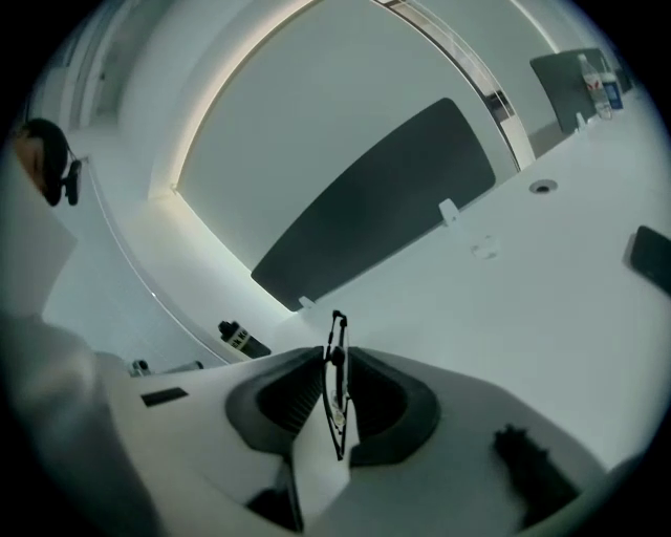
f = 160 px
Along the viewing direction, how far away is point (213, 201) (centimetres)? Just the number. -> 61.8
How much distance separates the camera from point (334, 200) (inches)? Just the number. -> 14.6
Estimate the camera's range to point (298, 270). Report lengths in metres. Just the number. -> 0.509
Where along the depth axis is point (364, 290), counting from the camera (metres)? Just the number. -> 0.418
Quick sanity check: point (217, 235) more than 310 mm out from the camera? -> Yes.
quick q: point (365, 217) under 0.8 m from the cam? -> Yes.
